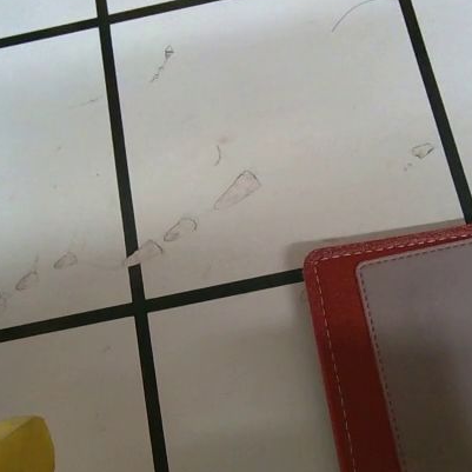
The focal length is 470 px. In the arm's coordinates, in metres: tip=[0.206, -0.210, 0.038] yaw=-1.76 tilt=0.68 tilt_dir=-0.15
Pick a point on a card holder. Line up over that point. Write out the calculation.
Card holder: at (340, 374)
Going straight down, the gripper lands at: (283, 425)
Offset right in the image ≈ 0.015 m
Offset up in the image ≈ 0.013 m
Image right, in the arm's axes = (cos(yaw), sin(yaw)) = (cos(-1.76), sin(-1.76)) = (-0.188, -0.982)
Image up, in the arm's axes = (-sin(yaw), cos(yaw)) = (0.982, -0.188)
Move = offset right * image right + offset up * image up = 0.015 * (-0.188, -0.982) + 0.013 * (0.982, -0.188) = (0.010, -0.017) m
New position = tip + move = (0.206, -0.210) + (0.010, -0.017) = (0.216, -0.227) m
Length of the move = sqrt(0.010^2 + (-0.017)^2) = 0.01972 m
Lined up already (within 0.02 m)? 0.01972 < 0.02, so yes
